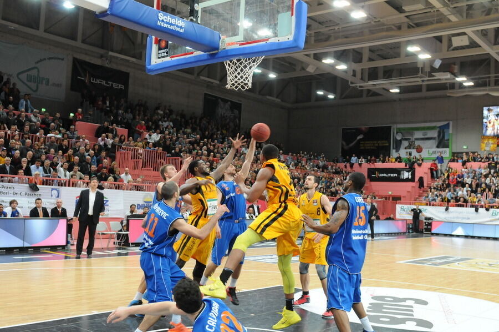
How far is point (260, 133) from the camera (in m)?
6.43
